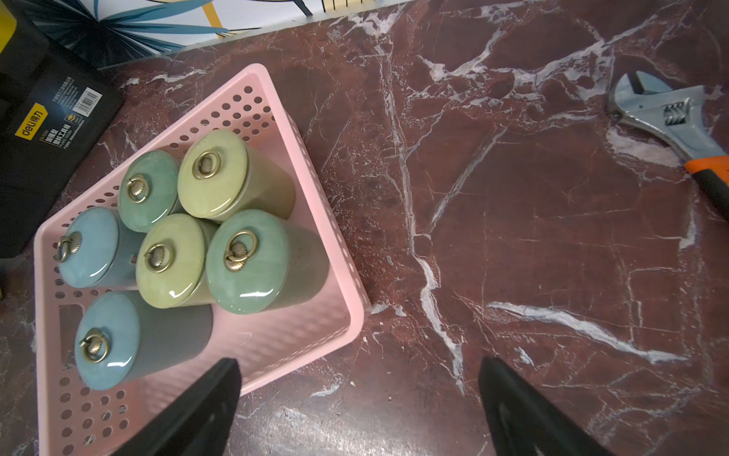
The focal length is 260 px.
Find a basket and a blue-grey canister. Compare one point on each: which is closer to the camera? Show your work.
Basket: at (87, 421), depth ≈ 27.4 cm
Blue-grey canister: at (133, 338), depth ≈ 23.2 cm
Depths: 23.2 < 27.4
Closer: blue-grey canister
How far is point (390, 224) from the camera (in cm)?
26.7
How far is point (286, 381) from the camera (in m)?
0.27
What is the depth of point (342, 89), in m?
0.32
